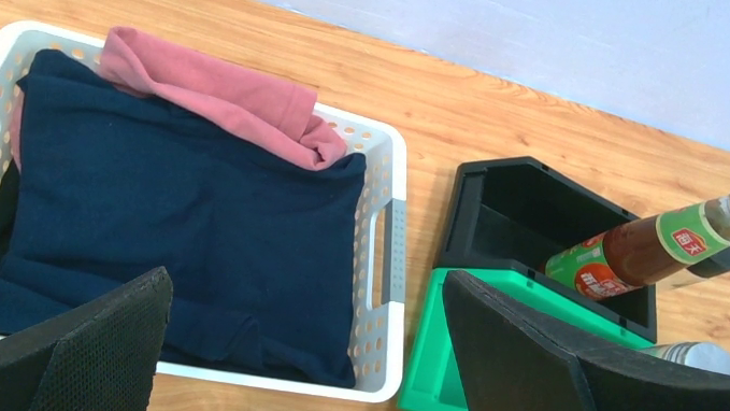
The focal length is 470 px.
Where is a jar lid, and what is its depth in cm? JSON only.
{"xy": [729, 260], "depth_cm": 39.6}
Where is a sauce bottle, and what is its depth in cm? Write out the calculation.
Pixel: (649, 247)
Edge pixels: (648, 217), (666, 275)
Span in the image = sqrt((666 - 648)^2 + (275 - 217)^2) = 61 px
True span ≈ 4.7 cm
Distance = focal length * true span / span in the image = 470 * 4.7 / 61 = 36.2 cm
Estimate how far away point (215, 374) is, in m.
0.26
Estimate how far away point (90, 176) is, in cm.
30.2
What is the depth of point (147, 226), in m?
0.30
